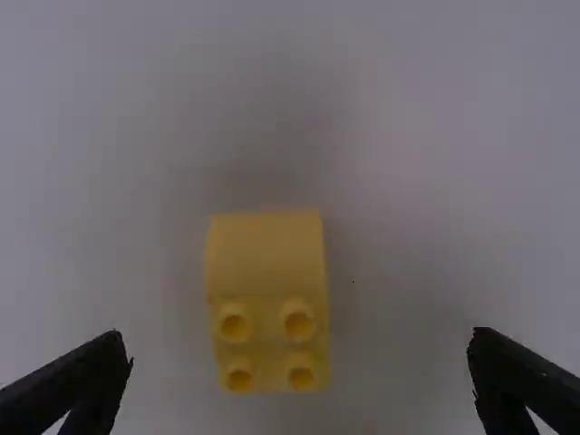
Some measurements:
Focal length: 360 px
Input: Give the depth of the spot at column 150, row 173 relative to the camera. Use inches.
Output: 4.1in
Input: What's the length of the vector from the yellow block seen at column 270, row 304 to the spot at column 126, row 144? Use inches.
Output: 2.5in
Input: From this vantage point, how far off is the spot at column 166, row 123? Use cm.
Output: 10.1cm
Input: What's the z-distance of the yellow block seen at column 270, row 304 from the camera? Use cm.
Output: 9.0cm
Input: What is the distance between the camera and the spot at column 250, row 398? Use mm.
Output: 125mm
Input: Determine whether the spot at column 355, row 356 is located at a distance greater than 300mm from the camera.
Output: no
